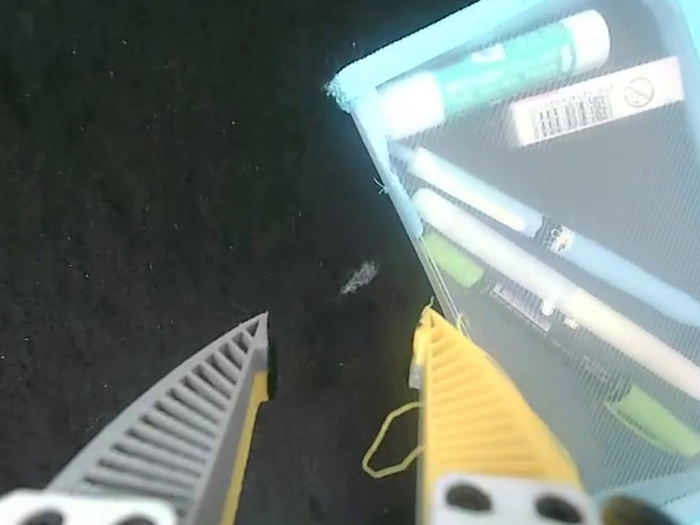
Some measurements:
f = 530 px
How far does the glue stick at (x=496, y=69) lie from the point of view of this shot? Use centimeters. A rough figure will do. Answer: 19 cm
From the viewpoint of this shot, is the eraser at (x=596, y=100) under 25 cm away? Answer: Yes
What's the z-distance of the green highlighter at (x=653, y=420) from the camera? Use centimeters. A rough figure will do. Answer: 21 cm
Please report the distance between the lens and pixel (x=201, y=41). Use centimeters. A rough figure will do. Answer: 19 cm
Please compute the straight-line distance between pixel (x=409, y=189) and the glue stick at (x=496, y=69). Use centimeters. A rough figure will do. Answer: 5 cm
Estimate how far the eraser at (x=596, y=100) lies from pixel (x=201, y=41) in the physical scene. Use centimeters. A rough figure will do. Answer: 14 cm
